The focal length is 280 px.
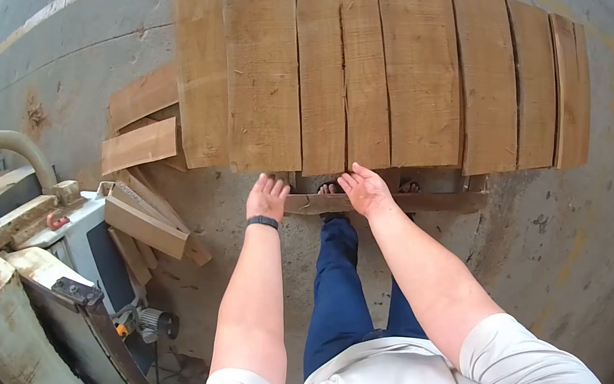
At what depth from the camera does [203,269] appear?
4.836ft

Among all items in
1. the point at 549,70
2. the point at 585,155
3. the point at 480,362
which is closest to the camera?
the point at 480,362

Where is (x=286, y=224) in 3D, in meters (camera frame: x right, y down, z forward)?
(-0.093, 0.146, 1.256)

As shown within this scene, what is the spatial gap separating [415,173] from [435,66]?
0.63m

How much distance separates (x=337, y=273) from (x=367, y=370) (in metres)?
0.46

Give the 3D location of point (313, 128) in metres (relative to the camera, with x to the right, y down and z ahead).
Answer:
(0.014, -0.151, 0.640)

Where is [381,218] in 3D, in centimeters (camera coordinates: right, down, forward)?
(14.0, 5.0, 50.7)

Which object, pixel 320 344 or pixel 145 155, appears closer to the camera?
pixel 320 344

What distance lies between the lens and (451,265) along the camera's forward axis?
0.35 metres

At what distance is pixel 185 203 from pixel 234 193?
0.875ft

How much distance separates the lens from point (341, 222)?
111.6 cm

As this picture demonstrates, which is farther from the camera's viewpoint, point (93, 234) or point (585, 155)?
point (93, 234)

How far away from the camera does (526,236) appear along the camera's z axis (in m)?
1.25

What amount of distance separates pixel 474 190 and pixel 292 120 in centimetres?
89.9

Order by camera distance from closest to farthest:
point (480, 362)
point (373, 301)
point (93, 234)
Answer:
point (480, 362) < point (93, 234) < point (373, 301)

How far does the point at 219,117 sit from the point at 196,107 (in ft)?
0.25

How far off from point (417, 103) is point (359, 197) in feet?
0.89

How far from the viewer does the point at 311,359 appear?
56.5 centimetres

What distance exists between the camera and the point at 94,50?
1092mm

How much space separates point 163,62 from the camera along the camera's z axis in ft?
3.42

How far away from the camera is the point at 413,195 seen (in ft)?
3.73

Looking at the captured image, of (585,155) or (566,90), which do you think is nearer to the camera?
(566,90)

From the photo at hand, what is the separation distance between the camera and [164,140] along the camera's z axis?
1.10 m
